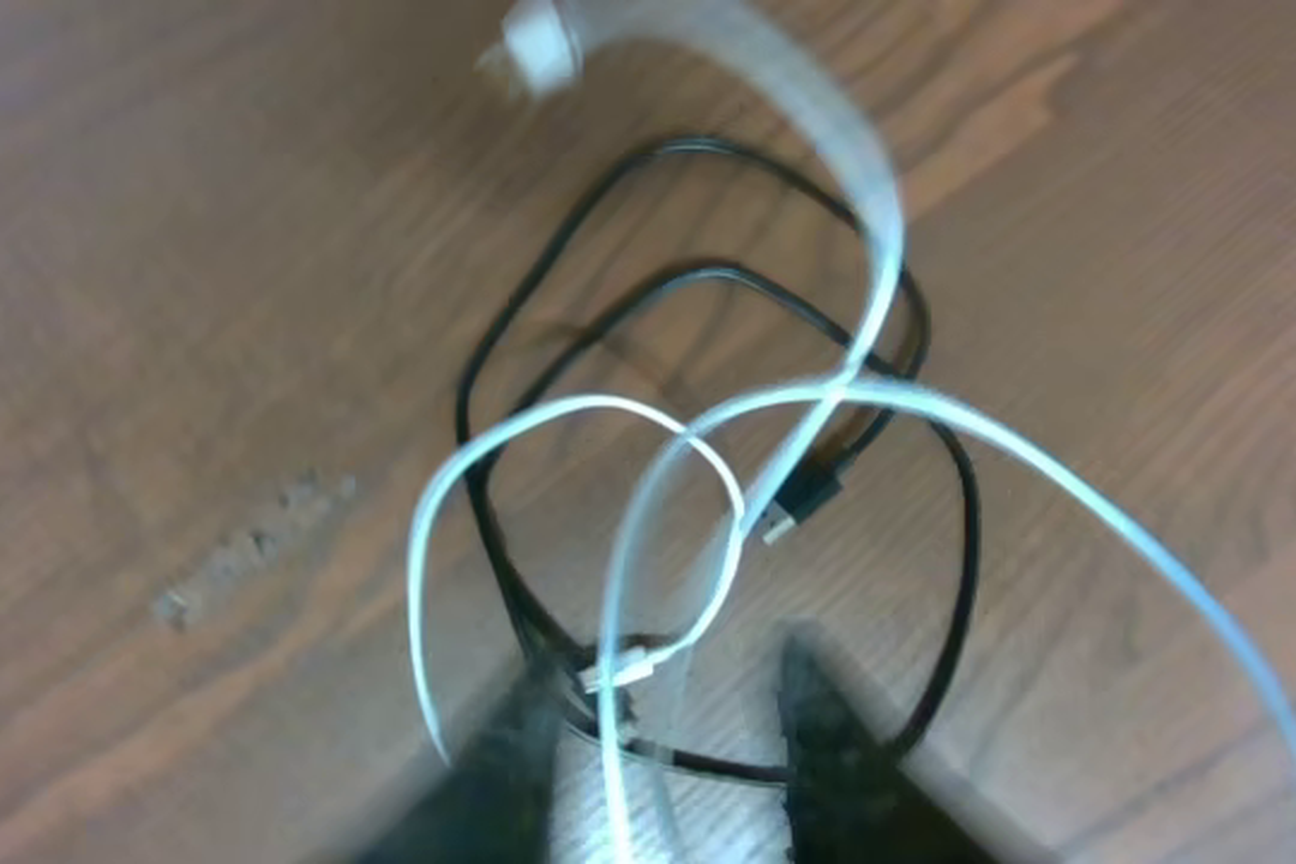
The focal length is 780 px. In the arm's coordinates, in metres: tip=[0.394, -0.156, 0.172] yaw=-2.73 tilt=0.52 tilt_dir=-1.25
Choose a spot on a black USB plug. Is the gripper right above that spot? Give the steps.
Black USB plug: pixel (810, 488)
Going straight down, the gripper lands at: (629, 572)
Offset right in the image ≈ 0.063 m
Offset up in the image ≈ 0.030 m
Image right, in the arm's axes = (cos(yaw), sin(yaw)) = (cos(-2.73), sin(-2.73)) = (-0.916, -0.400)
Image up, in the arm's axes = (-sin(yaw), cos(yaw)) = (0.400, -0.916)
Move = offset right * image right + offset up * image up = 0.063 * (-0.916, -0.400) + 0.030 * (0.400, -0.916) = (-0.046, -0.053) m
New position = tip + move = (0.394, -0.156) + (-0.046, -0.053) = (0.348, -0.209) m
Length of the move = sqrt((-0.046)^2 + (-0.053)^2) = 0.070 m
Lined up (within 0.02 m)? 0.070 >= 0.02, so no
